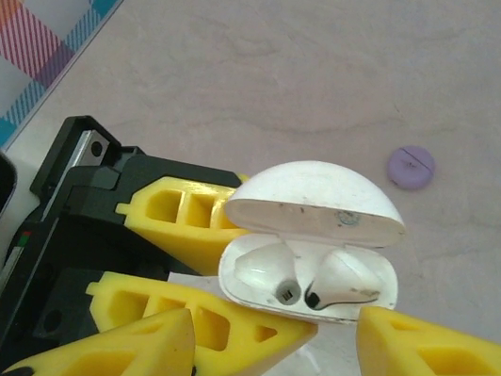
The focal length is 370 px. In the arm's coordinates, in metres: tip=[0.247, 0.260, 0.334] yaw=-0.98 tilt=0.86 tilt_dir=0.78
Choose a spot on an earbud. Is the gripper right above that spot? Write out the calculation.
Earbud: at (266, 269)
Spot straight below the gripper: (282, 328)
Gap right in the picture: about -0.002 m
Gap up in the picture: about 0.015 m
Picture right, in the arm's axes = (cos(yaw), sin(yaw)) = (cos(-0.98), sin(-0.98)) = (0.557, -0.830)
Picture up, in the arm's axes = (-sin(yaw), cos(yaw)) = (0.830, 0.557)
Move = gap right * picture right + gap up * picture up = -0.002 * (0.557, -0.830) + 0.015 * (0.830, 0.557) = (0.011, 0.010) m
New position = tip + move = (0.247, 0.260) + (0.011, 0.010) = (0.258, 0.270) m
Distance to move = sqrt(0.011^2 + 0.010^2) = 0.015 m
Lined up (within 0.02 m)? 0.015 < 0.02, so yes
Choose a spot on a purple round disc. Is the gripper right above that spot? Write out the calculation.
Purple round disc: at (412, 165)
Spot straight below the gripper: (282, 328)
Gap right in the picture: about 0.092 m
Gap up in the picture: about 0.171 m
Picture right, in the arm's axes = (cos(yaw), sin(yaw)) = (cos(-0.98), sin(-0.98)) = (0.557, -0.830)
Picture up, in the arm's axes = (-sin(yaw), cos(yaw)) = (0.830, 0.557)
Move = gap right * picture right + gap up * picture up = 0.092 * (0.557, -0.830) + 0.171 * (0.830, 0.557) = (0.193, 0.019) m
New position = tip + move = (0.247, 0.260) + (0.193, 0.019) = (0.440, 0.279) m
Distance to move = sqrt(0.193^2 + 0.019^2) = 0.194 m
Lined up (within 0.02 m)? 0.194 >= 0.02, so no
